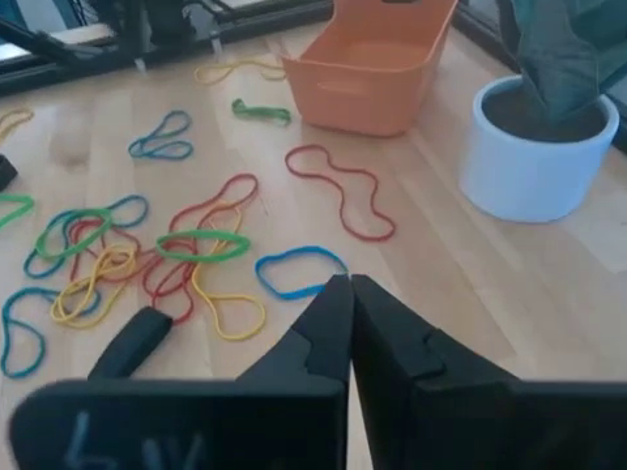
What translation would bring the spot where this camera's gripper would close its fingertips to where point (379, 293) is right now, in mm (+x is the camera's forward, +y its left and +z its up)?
(-14, -6, 5)

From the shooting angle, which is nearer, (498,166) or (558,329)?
(558,329)

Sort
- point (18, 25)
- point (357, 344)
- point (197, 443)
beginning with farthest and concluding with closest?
point (18, 25) → point (357, 344) → point (197, 443)

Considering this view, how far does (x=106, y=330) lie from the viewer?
0.303 m

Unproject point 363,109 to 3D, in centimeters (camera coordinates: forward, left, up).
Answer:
(39.4, -4.7, 11.7)

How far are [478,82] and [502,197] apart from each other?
0.674 ft

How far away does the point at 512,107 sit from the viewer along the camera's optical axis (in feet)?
1.088

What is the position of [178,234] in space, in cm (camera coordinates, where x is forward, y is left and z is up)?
(35.5, 11.4, 0.1)

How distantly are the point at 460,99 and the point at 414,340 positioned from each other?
43.8cm

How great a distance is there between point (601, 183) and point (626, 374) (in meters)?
0.171

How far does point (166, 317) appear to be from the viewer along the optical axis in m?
0.291

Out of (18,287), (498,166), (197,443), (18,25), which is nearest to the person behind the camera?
(197,443)

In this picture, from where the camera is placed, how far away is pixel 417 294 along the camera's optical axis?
0.989 feet

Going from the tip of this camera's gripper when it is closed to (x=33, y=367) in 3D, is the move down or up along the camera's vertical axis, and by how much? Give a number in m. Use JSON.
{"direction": "down", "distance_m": 0.074}

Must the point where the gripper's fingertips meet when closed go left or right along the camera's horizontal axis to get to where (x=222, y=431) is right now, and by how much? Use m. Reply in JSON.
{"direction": "left", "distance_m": 0.016}

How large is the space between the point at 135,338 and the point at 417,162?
0.279 metres

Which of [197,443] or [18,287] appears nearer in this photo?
[197,443]

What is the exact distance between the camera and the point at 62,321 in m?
0.309

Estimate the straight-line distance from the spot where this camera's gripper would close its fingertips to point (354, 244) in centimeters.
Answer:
22.7

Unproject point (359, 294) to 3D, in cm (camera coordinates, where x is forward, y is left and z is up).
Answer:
(9.5, -1.0, -1.3)

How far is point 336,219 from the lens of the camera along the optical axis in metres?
0.355

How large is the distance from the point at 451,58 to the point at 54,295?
0.492m

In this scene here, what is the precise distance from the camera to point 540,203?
0.323 m

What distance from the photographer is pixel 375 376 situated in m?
0.081

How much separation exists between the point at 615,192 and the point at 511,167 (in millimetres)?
111

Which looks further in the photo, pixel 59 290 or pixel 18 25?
pixel 18 25

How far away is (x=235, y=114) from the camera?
0.476 m
